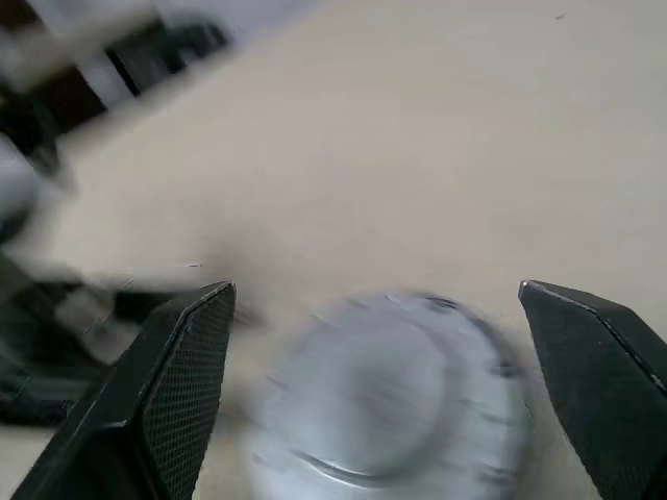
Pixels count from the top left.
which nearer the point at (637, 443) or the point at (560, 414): the point at (637, 443)
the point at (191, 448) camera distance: 7.2 centimetres
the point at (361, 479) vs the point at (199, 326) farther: the point at (361, 479)
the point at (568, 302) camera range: 8.0 centimetres
